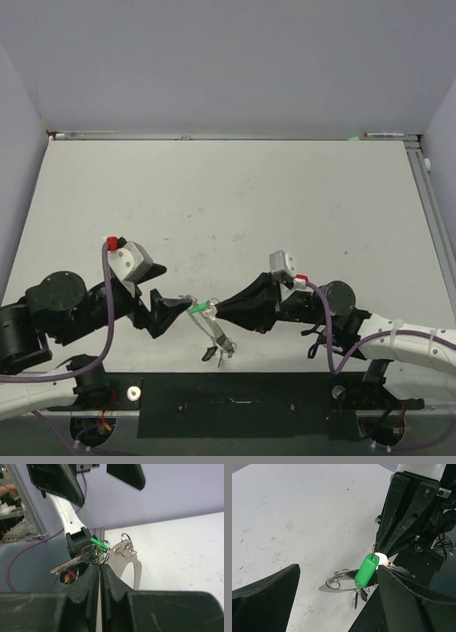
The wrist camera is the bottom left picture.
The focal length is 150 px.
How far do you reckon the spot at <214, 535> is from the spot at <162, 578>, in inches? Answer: roughly 11.4 in
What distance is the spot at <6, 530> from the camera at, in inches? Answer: roughly 50.9 in
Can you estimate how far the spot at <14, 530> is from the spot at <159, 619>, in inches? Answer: roughly 42.1 in
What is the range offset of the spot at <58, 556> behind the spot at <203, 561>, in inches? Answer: roughly 5.3 in
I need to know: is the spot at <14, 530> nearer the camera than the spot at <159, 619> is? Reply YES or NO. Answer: NO
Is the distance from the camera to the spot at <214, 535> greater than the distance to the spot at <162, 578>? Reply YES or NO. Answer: YES
